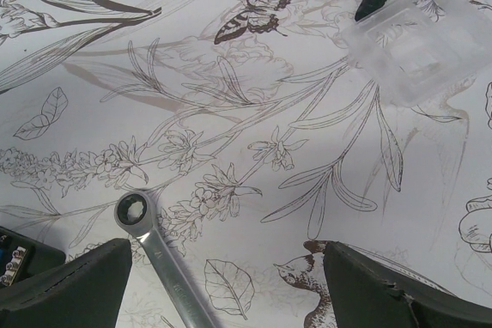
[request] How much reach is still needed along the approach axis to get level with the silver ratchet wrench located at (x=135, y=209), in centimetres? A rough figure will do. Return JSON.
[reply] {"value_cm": 9}
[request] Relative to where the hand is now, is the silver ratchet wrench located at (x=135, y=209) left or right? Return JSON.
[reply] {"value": "left"}
